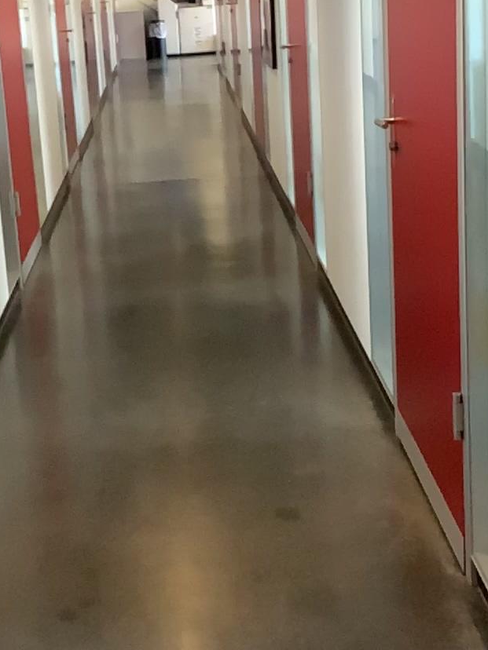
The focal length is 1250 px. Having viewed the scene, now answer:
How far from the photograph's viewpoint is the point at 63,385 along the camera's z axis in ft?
15.9

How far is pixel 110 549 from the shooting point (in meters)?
3.48

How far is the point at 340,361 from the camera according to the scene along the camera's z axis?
4947mm

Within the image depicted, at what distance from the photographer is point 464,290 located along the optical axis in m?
3.08

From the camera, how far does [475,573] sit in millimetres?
3173

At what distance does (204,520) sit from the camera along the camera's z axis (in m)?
3.64

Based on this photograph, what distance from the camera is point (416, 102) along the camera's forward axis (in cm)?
333

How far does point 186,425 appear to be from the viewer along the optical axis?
172 inches
